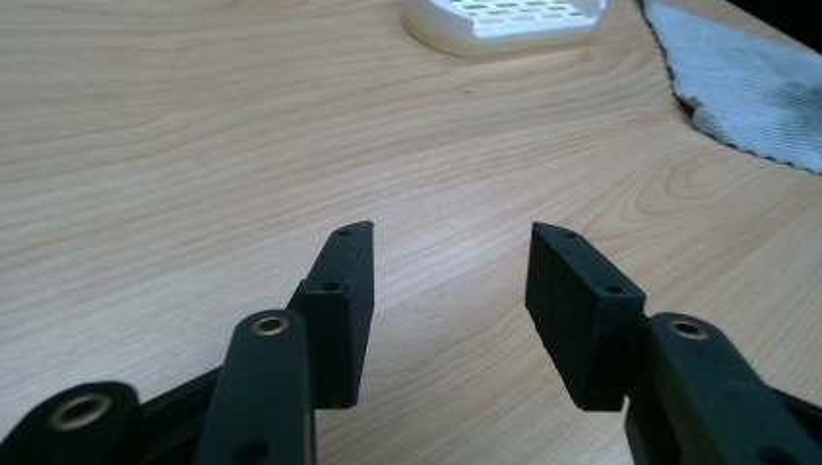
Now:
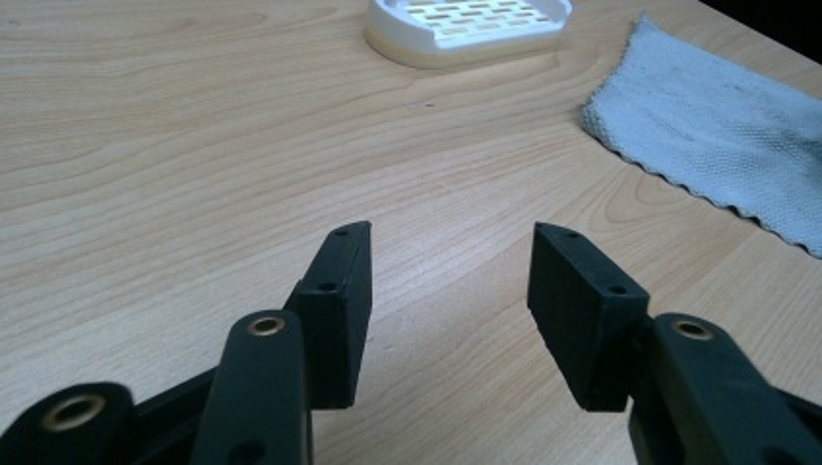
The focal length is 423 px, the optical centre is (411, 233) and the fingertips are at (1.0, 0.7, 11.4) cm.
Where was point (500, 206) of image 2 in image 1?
[537, 191]
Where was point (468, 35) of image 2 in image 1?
[504, 26]
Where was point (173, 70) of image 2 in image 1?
[223, 47]
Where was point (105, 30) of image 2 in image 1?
[158, 5]
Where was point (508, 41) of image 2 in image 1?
[543, 33]
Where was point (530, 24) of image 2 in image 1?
[563, 18]
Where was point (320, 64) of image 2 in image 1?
[361, 48]
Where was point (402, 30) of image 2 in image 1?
[442, 17]
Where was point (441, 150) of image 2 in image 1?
[479, 135]
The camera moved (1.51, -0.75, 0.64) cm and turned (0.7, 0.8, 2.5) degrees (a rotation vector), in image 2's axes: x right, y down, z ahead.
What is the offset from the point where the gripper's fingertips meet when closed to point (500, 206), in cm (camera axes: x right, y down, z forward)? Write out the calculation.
In image 1: (537, 191)
Lens distortion: small
Without the rotation = (537, 191) rotated by (-0.7, -0.8, -2.5) degrees = (529, 191)
Disparity in x = 529 − 500 = 29 px
Pixels from centre = 529 − 411 = 118 px
Depth = (focal length × move right − pixels from centre × move ahead) ÷ disparity = (423 × 1.51 − 118 × 0.64) ÷ 29 = (638.73 − 75.52) ÷ 29 = 563.21 ÷ 29 = 19.4 cm
Right of the camera = (x − centre x) × depth ÷ focal length = (500 − 411) × 19.4 ÷ 423 = 4.1 cm
Down from the camera = (y − centre y) × depth ÷ focal length = (206 − 233) × 19.4 ÷ 423 = -1.2 cm
From the fingertips = (right, down, depth) − fingertips = (4.1, -1.2, 19.4) − (1.0, 0.7, 11.4) = (3.1, -1.9, 8.0) cm
If I closed now, would that point be between the fingertips? no
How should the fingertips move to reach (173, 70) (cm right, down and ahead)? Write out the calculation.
In image 1: (223, 47)
Lens distortion: small
Without the rotation = (223, 47) rotated by (-0.7, -0.8, -2.5) degrees = (209, 60)
Disparity in x = 209 − 173 = 36 px
Pixels from centre = 209 − 411 = -202 px
Depth = (focal length × move right − pixels from centre × move ahead) ÷ disparity = (423 × 1.51 − (-202) × 0.64) ÷ 36 = (638.73 − (-129.28)) ÷ 36 = 768.01 ÷ 36 = 21.3 cm
Right of the camera = (x − centre x) × depth ÷ focal length = (173 − 411) × 21.3 ÷ 423 = -12.0 cm
Down from the camera = (y − centre y) × depth ÷ focal length = (70 − 233) × 21.3 ÷ 423 = -8.2 cm
From the fingertips = (right, down, depth) − fingertips = (-12.0, -8.2, 21.3) − (1.0, 0.7, 11.4) = (-13.0, -8.9, 9.9) cm
If I closed now, would that point be between the fingertips? no
